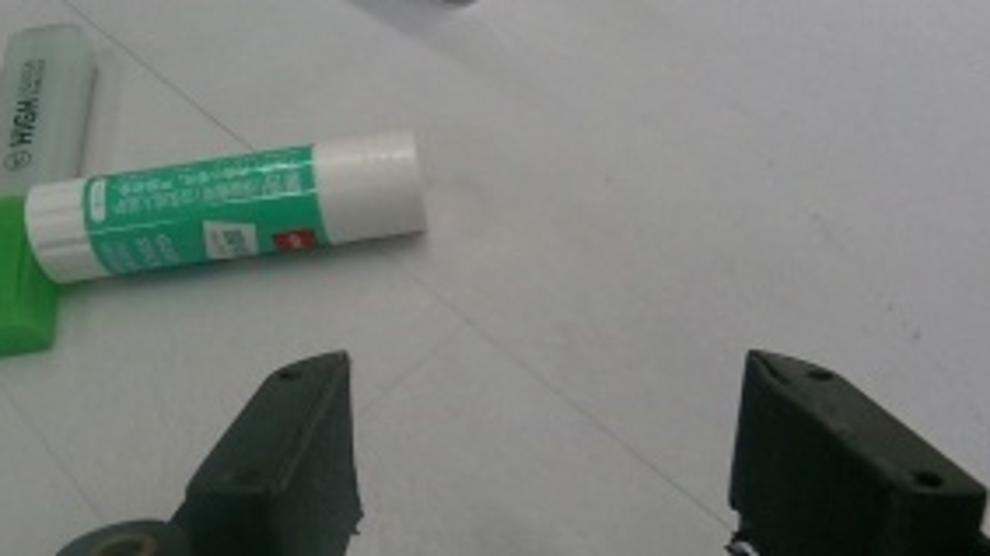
**Which of the green highlighter at <1, 291> or the glue stick at <327, 194> sits with a smaller gap to the image's upper border?**
the glue stick

**Which side edge, left or right, could the green highlighter at <1, 291> reach only after the longer sideways trip?**
right

**Which half of the photo could be discarded by mistake without losing the green highlighter at <1, 291>, right or left?**
right

